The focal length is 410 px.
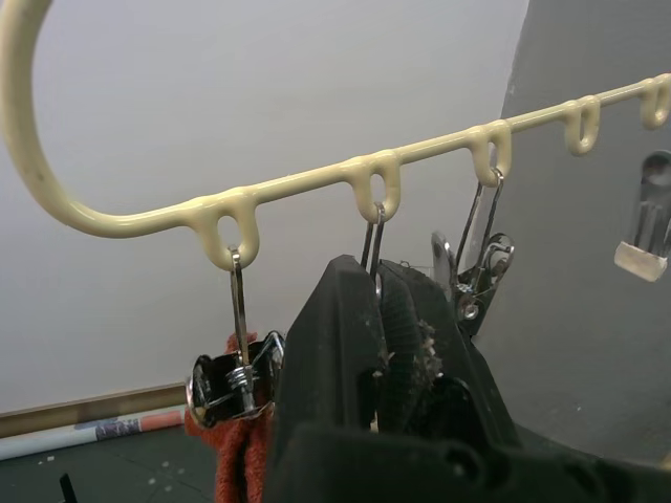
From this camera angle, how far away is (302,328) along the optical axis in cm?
7.6

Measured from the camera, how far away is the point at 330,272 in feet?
0.274

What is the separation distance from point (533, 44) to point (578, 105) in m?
0.793

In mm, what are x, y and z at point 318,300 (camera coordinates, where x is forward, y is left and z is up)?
(79, 4, -9)

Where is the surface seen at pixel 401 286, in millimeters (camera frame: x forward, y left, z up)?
(84, -13, -7)

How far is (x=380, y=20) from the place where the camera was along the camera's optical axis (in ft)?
2.483

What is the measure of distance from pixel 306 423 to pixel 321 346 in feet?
0.040

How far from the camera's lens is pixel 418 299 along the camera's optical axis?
0.079 m

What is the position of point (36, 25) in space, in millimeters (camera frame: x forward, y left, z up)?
(86, 64, 47)

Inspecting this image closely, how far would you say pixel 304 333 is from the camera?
74 millimetres

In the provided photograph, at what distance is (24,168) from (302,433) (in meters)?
0.087

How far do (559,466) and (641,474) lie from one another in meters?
0.011

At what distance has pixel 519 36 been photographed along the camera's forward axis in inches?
32.50

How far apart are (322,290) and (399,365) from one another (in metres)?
0.020

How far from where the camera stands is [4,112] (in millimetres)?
87

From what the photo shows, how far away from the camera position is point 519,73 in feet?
2.776

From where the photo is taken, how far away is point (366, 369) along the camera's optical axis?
6.5 cm

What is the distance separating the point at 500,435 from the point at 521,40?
3.112 ft
